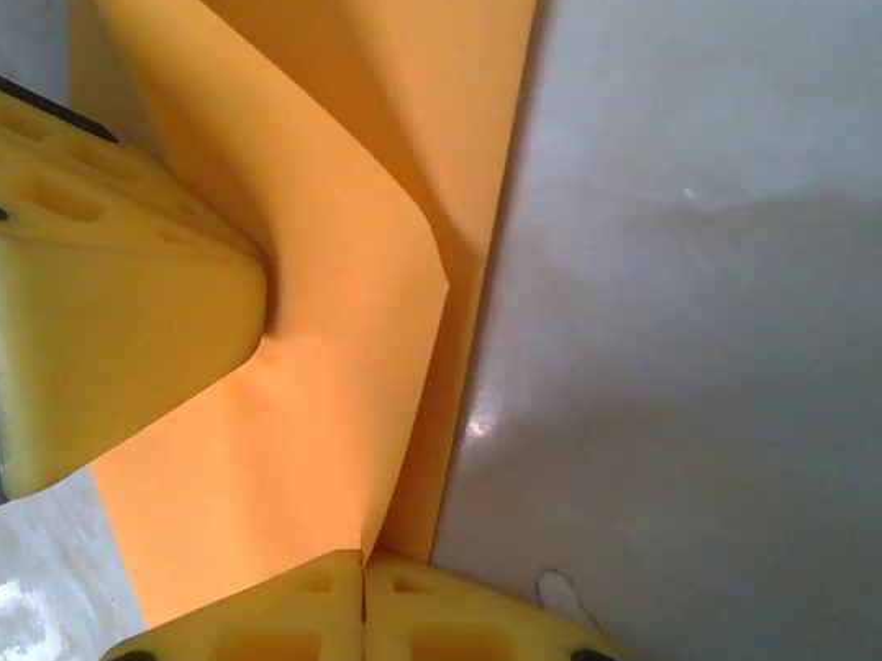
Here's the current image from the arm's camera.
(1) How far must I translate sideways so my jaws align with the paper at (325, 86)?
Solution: Left: 5 millimeters.
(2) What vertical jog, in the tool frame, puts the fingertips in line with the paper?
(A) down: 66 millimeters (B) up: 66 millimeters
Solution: B
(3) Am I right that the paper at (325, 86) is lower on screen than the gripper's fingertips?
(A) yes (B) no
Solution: B
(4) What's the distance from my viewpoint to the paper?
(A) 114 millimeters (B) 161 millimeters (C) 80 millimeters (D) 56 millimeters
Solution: C
